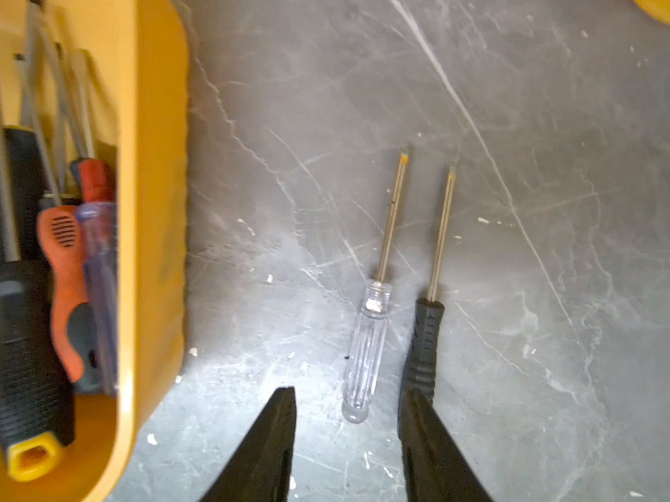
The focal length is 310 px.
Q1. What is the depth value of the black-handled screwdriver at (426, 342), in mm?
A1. 167 millimeters

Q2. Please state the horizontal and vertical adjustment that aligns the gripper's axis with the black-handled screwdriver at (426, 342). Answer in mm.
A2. 47 millimeters to the right, 39 millimeters down

